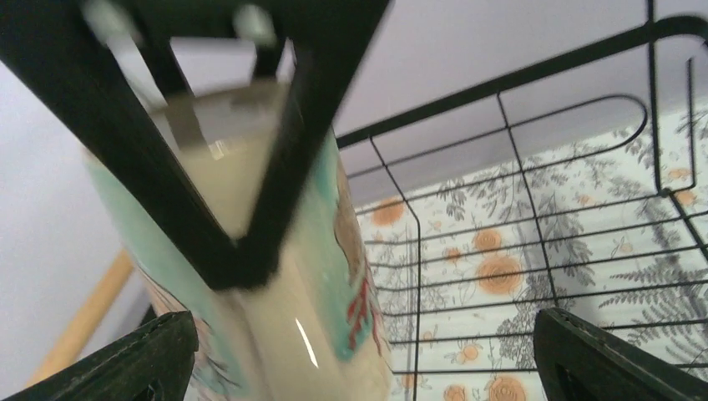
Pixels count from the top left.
Distance of pixel (134, 215) from the lens? No need to be exact.
approximately 9 cm
If I'm looking through this camera, how far away is pixel (457, 240)? No need to be exact.
approximately 39 cm
Straight-line distance, pixel (134, 215) to pixel (513, 136)? No need to be exact.
approximately 44 cm
How far is pixel (447, 129) to pixel (457, 240)? No need to be exact.
approximately 15 cm
